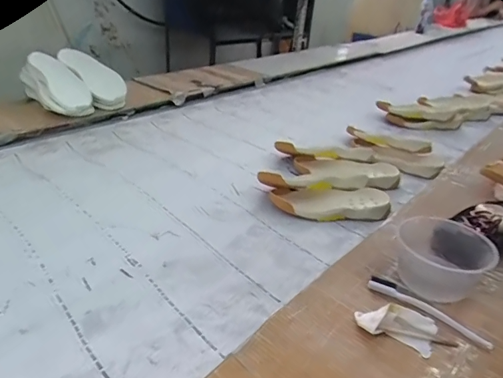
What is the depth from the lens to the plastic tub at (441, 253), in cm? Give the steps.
Edges: (397, 257), (499, 257)
Actual size parallel to the image plane ≈ 15.9 cm
Size in the image = 499 - 397 = 102 px
Focal length ≈ 410 px
Distance = focal length · actual size / size in the image = 410 · 15.9 / 102 = 63.9 cm
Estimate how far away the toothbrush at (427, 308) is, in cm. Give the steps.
Edges: (370, 280), (493, 345)
Actual size parallel to the image plane ≈ 19.7 cm
Size in the image = √((493 - 370)² + (345 - 280)²) = 139 px
Distance = focal length · actual size / size in the image = 410 · 19.7 / 139 = 58.1 cm
